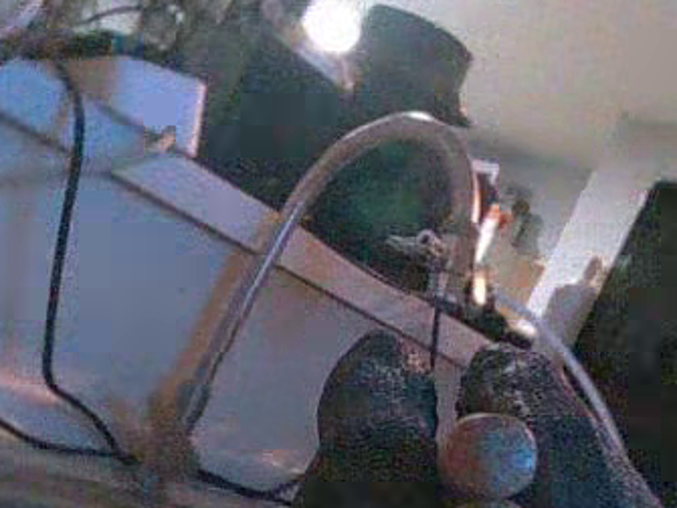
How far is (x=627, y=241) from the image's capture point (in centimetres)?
76.0

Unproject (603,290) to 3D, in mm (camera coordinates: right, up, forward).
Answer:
(248, -35, 756)

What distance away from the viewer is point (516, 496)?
6.7 cm

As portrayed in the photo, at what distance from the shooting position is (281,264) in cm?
65.1

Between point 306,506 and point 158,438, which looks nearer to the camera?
point 306,506

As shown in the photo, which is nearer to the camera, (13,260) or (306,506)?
(306,506)

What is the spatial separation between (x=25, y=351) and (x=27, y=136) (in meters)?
0.146

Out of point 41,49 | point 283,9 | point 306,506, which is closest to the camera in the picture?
point 306,506

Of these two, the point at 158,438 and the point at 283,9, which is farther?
the point at 283,9

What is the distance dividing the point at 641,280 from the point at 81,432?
1.625ft

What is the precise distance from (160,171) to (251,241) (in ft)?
0.295

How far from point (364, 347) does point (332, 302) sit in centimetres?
61.1

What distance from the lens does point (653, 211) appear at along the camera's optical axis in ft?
2.479

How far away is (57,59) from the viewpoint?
541mm

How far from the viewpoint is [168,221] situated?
0.597 m

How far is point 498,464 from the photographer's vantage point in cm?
6.7

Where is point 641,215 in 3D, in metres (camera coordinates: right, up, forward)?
(0.285, 0.035, 0.762)

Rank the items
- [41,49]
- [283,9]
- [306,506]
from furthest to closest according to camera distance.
1. [283,9]
2. [41,49]
3. [306,506]

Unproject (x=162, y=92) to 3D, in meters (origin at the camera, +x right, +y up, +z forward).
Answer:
(-0.115, 0.104, 0.549)

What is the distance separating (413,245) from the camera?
0.496 metres

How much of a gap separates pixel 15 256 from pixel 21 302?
33mm

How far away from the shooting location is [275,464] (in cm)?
71.7

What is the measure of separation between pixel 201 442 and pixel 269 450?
70 millimetres
